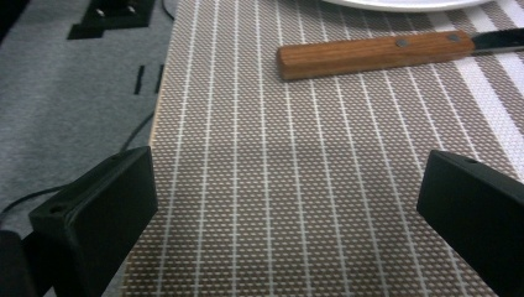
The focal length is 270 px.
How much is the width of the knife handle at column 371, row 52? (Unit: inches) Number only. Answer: 0.6
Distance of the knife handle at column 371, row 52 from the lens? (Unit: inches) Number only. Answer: 5.0
